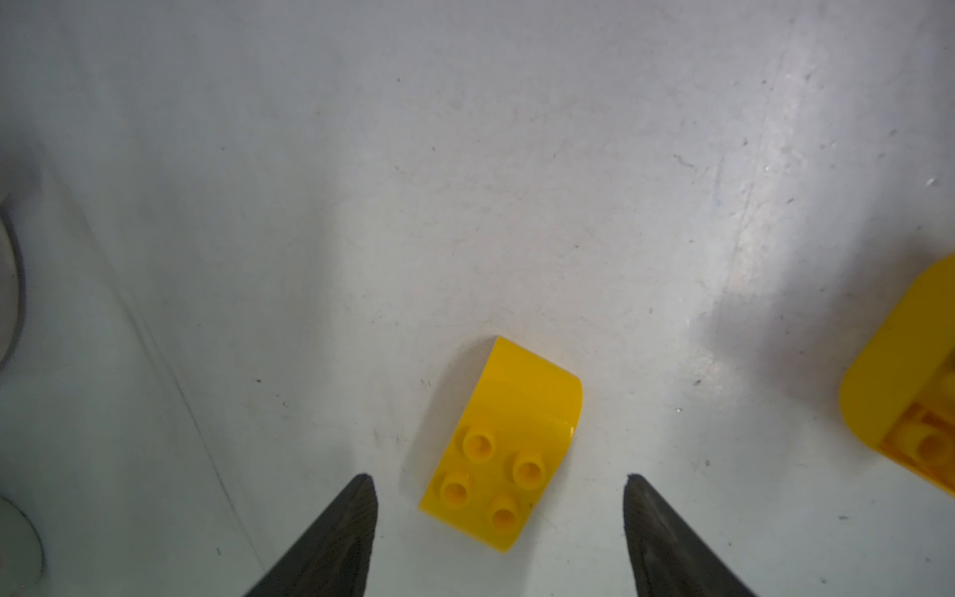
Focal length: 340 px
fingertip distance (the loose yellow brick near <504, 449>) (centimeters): 1.1
